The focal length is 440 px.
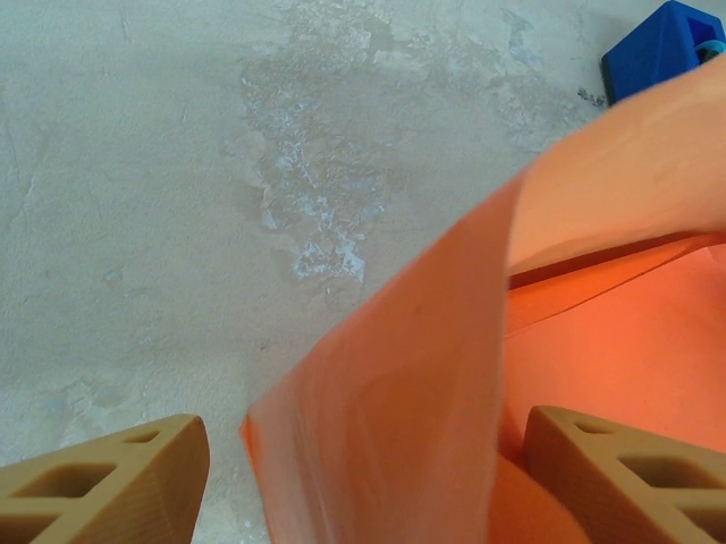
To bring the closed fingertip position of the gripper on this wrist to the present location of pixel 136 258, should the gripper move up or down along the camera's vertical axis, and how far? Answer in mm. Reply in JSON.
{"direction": "up", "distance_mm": 39}

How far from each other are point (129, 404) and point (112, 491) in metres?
0.157

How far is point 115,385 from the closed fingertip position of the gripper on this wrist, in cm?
15.7

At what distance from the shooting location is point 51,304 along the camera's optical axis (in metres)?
0.203

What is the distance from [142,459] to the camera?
7.2cm

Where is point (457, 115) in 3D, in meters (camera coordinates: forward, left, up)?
(0.324, -0.073, 0.113)

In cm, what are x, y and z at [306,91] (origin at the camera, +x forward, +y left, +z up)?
(28.6, 3.4, 11.6)

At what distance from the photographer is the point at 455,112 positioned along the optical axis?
324 mm

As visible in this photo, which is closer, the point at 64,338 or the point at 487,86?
the point at 64,338

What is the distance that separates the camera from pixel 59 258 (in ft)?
0.688

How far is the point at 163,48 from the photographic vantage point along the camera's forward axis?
10.32 inches

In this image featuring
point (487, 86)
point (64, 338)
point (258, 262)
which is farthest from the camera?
point (487, 86)

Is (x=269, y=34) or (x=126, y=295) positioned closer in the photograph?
(x=126, y=295)

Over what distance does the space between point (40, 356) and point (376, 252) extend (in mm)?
176

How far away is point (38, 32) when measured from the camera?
240 mm

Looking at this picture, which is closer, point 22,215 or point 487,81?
point 22,215

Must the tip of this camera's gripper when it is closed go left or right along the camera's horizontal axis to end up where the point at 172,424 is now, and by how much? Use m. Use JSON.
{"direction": "left", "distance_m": 0.037}

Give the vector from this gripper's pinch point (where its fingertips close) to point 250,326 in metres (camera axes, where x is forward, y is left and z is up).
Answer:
(0.136, 0.057, 0.004)

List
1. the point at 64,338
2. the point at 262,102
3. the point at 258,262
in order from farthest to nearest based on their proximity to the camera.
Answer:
the point at 262,102, the point at 258,262, the point at 64,338

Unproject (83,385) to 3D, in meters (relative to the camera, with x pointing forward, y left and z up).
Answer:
(0.198, 0.124, -0.053)

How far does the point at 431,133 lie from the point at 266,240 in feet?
0.476

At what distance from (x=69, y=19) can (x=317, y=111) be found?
147mm

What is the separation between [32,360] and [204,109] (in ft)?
0.522

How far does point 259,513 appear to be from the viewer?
205mm

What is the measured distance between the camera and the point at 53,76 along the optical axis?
0.236 metres

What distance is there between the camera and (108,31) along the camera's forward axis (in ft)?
0.833
